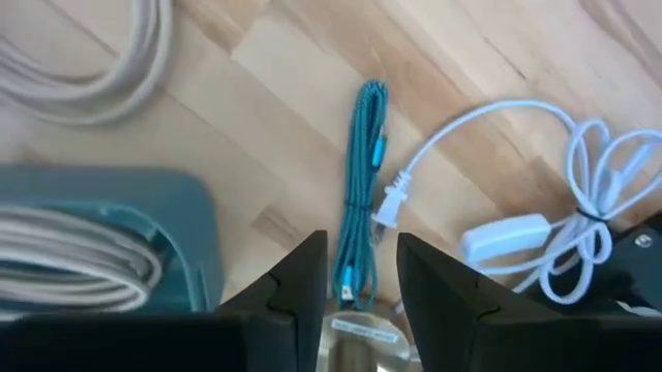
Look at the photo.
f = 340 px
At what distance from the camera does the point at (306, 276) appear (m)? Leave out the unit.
0.073
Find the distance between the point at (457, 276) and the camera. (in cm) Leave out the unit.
7.4
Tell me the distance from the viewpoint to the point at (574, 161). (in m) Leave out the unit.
0.225
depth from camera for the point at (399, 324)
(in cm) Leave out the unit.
28.3
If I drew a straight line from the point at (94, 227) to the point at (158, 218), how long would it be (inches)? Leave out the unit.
1.8
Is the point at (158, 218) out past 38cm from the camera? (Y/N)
N
